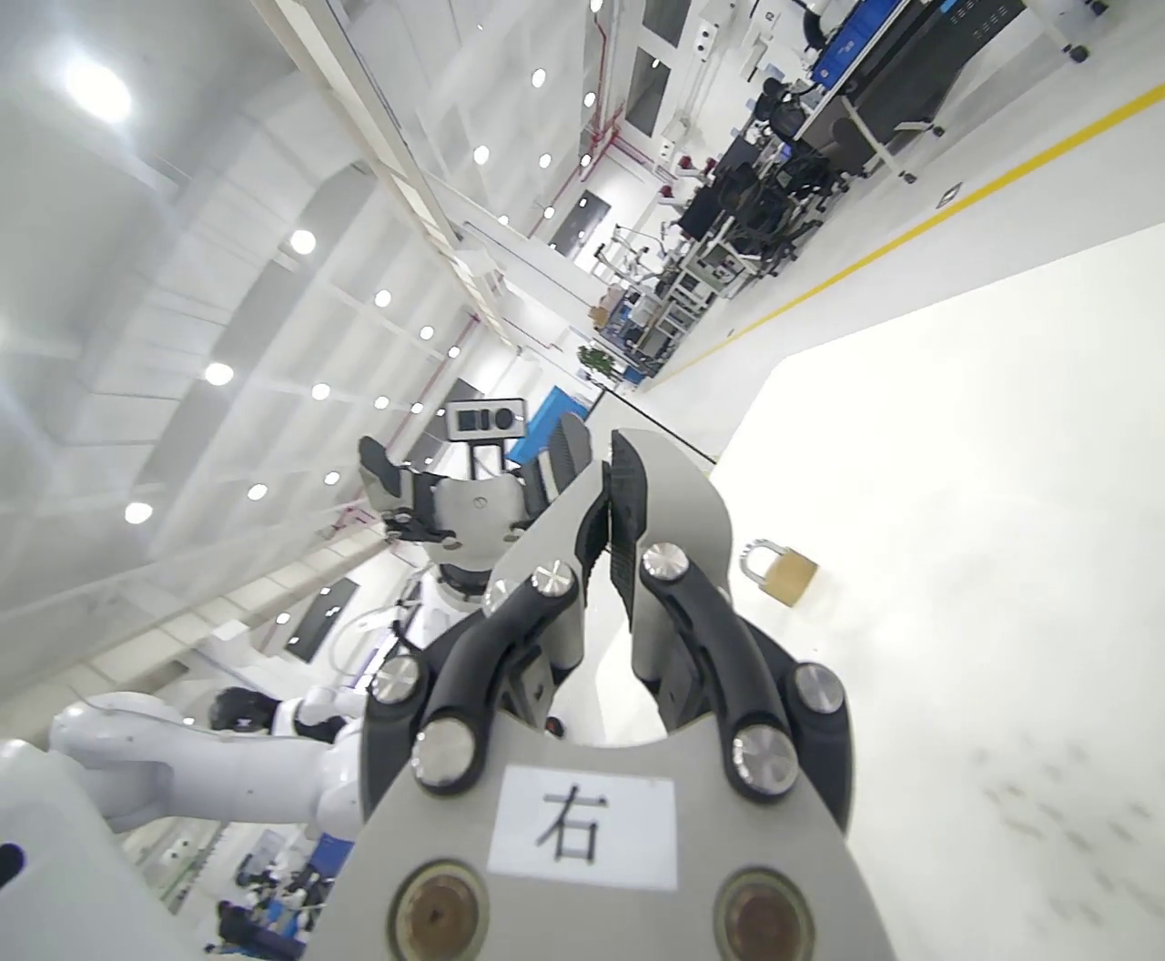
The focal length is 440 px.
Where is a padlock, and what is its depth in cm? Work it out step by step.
Position in the image: (780, 573)
Endpoints: (762, 591), (788, 547)
Apparent size = sqrt((788 - 762)**2 + (591 - 547)**2) = 51 px
Actual size ~ 4.3 cm
Distance from the camera = focal length * actual size / apparent size = 440 * 4.3 / 51 = 37.1 cm
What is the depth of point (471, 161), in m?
4.76
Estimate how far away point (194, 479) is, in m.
4.02
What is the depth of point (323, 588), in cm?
586.0
